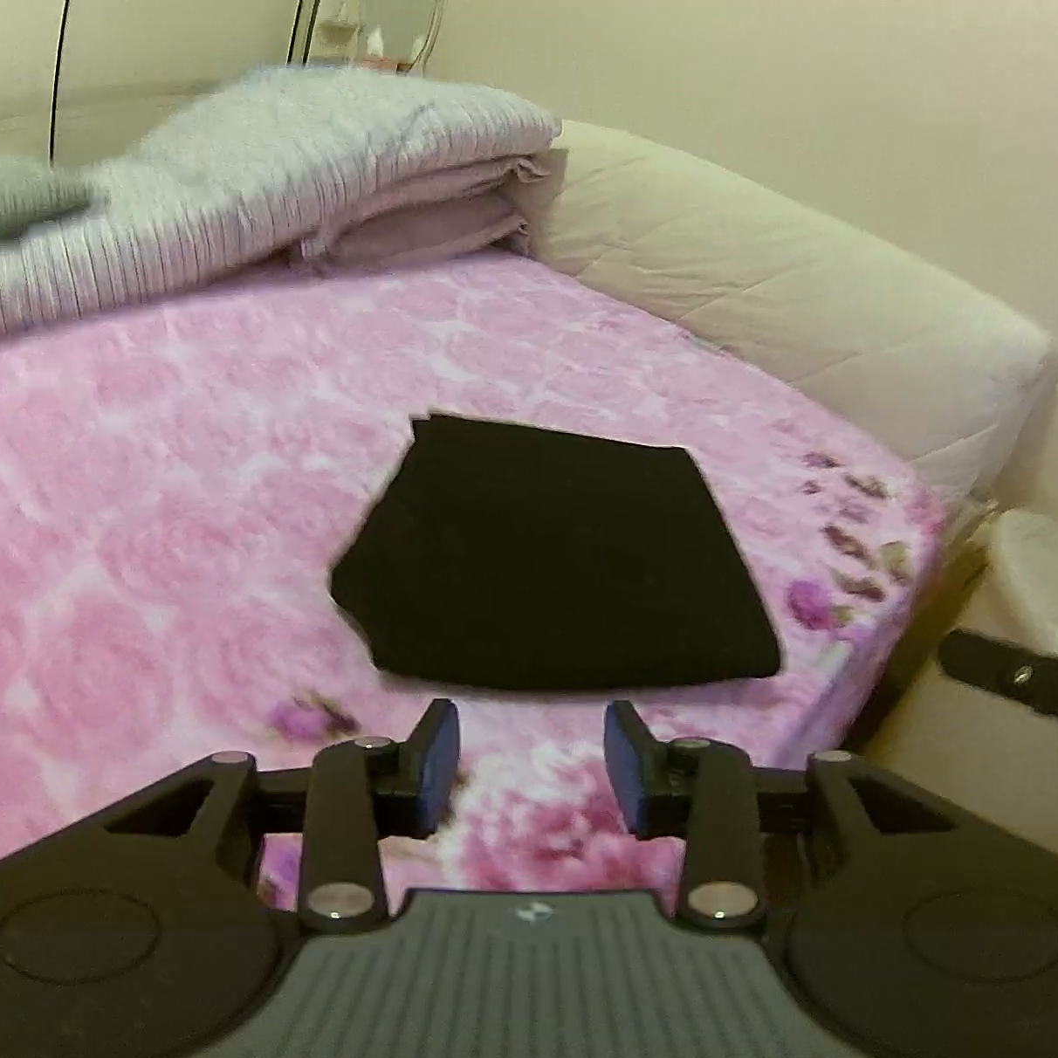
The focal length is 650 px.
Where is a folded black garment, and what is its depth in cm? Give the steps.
Location: (559, 559)
Edges: (354, 536), (762, 598)
Size in pixels = sqrt((762 - 354)^2 + (598 - 536)^2) = 413 px
Physical size ≈ 27.0 cm
Depth = focal length * physical size / size in pixels = 650 * 27.0 / 413 = 42.5 cm
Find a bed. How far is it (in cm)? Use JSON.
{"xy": [109, 542], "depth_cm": 40.7}
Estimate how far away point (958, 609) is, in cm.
76.5
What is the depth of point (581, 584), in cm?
40.2
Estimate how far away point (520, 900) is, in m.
0.06
